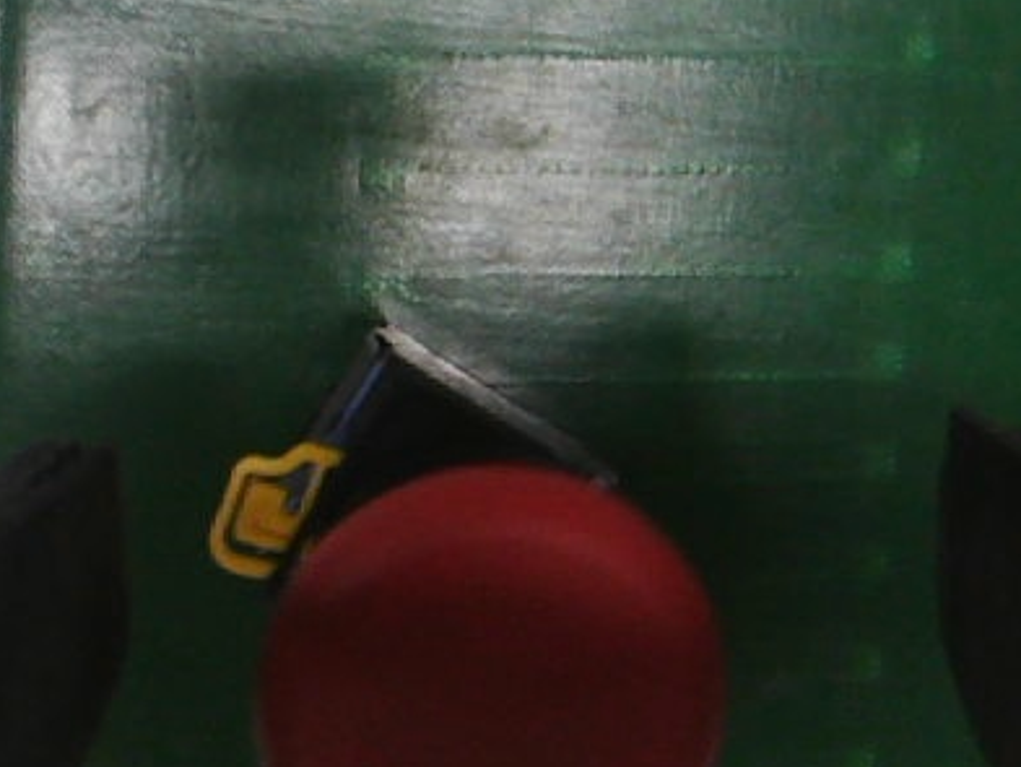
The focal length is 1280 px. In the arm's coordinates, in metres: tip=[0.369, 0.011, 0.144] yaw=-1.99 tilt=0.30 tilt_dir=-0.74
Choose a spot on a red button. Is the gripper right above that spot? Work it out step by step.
Red button: at (494, 677)
Where the gripper would land: (514, 561)
Error right in the image ≈ -0.002 m
Error up in the image ≈ -0.011 m
Image right, in the arm's axes = (cos(yaw), sin(yaw)) = (cos(-1.99), sin(-1.99)) = (-0.407, -0.913)
Image up, in the arm's axes = (-sin(yaw), cos(yaw)) = (0.913, -0.407)
Move = error right × image right + error up × image up = -0.002 × (-0.407, -0.913) + (-0.011) × (0.913, -0.407) = (-0.009, 0.006) m
New position = tip + move = (0.369, 0.011) + (-0.009, 0.006) = (0.360, 0.017) m
Distance to move = √((-0.009)² + 0.006²) = 0.011 m
Lined up (within 0.02 m)? 0.011 < 0.02, so yes
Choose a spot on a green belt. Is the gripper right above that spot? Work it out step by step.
Green belt: at (604, 128)
Where the gripper would land: (514, 561)
Error right in the image ≈ 0.017 m
Error up in the image ≈ 0.044 m
Image right, in the arm's axes = (cos(yaw), sin(yaw)) = (cos(-1.99), sin(-1.99)) = (-0.407, -0.913)
Image up, in the arm's axes = (-sin(yaw), cos(yaw)) = (0.913, -0.407)
Move = error right × image right + error up × image up = 0.017 × (-0.407, -0.913) + 0.044 × (0.913, -0.407) = (0.033, -0.033) m
New position = tip + move = (0.369, 0.011) + (0.033, -0.033) = (0.402, -0.022) m
Distance to move = √(0.033² + (-0.033)²) = 0.047 m
Lined up (within 0.02 m)? 0.047 ≥ 0.02, so no
